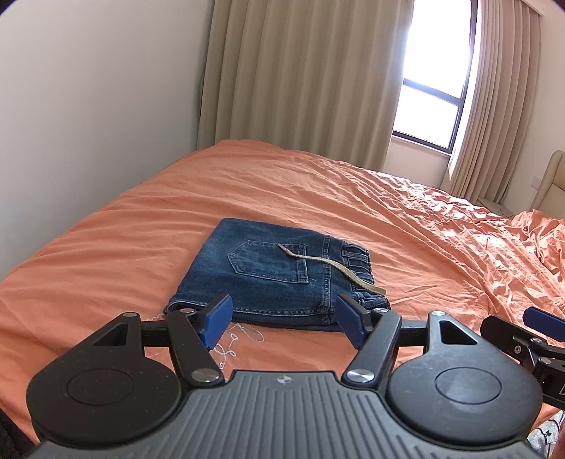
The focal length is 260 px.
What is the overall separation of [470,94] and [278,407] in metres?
2.21

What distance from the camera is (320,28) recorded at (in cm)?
136.9

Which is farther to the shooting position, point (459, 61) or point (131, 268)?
point (459, 61)

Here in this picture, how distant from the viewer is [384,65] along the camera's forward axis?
140.4 cm

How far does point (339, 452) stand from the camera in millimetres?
37

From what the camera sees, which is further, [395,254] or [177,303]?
[395,254]

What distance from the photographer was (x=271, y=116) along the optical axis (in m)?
1.75

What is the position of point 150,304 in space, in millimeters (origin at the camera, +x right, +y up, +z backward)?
(-210, -107, -367)

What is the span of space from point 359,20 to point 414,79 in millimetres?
627

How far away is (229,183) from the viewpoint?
0.78 metres

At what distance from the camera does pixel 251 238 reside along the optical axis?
0.54 metres

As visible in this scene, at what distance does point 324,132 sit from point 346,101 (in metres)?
0.28

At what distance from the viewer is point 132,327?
7.9 cm

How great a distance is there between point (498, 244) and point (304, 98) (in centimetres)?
147.0

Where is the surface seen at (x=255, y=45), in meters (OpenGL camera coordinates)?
(-0.207, 1.370, -1.509)

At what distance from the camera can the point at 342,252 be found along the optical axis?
0.53 m

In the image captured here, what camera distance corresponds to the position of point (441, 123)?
1715 millimetres

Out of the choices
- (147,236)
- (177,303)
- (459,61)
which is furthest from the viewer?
(459,61)

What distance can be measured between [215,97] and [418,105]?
1.57m

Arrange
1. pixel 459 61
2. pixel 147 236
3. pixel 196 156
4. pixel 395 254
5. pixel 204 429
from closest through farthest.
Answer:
pixel 204 429 → pixel 147 236 → pixel 395 254 → pixel 196 156 → pixel 459 61

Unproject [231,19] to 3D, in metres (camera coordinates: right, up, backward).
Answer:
(-0.386, 1.584, -1.403)

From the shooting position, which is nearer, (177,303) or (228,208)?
(177,303)

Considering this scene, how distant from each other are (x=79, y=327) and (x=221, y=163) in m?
0.76
